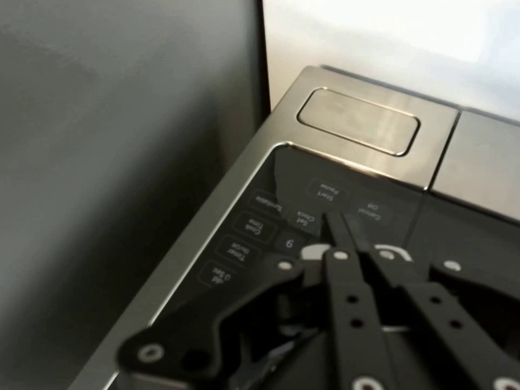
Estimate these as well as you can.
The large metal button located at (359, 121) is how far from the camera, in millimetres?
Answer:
224
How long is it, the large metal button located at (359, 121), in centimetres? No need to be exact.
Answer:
6
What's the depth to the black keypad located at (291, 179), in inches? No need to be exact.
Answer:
8
